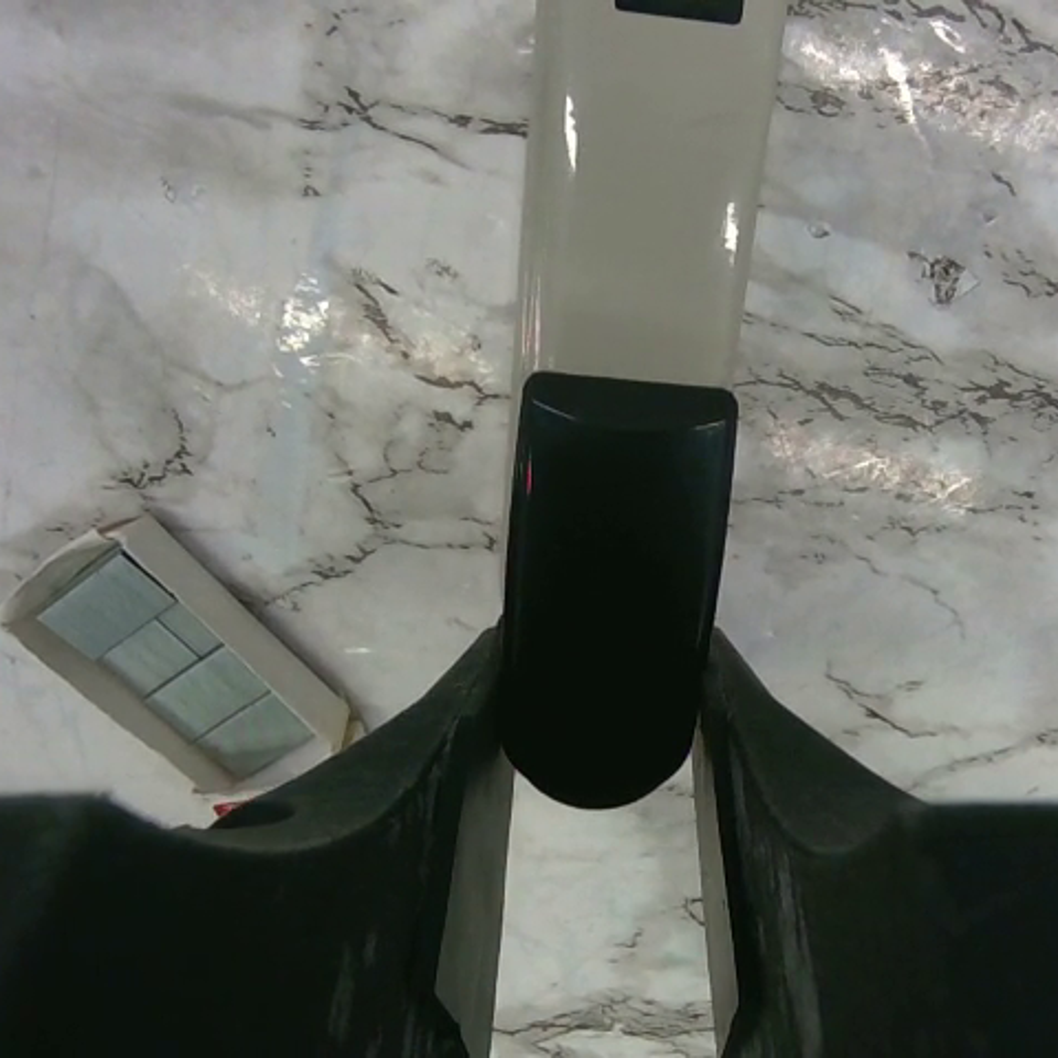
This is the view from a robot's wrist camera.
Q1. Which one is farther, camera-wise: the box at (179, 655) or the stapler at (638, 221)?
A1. The box is the farther one.

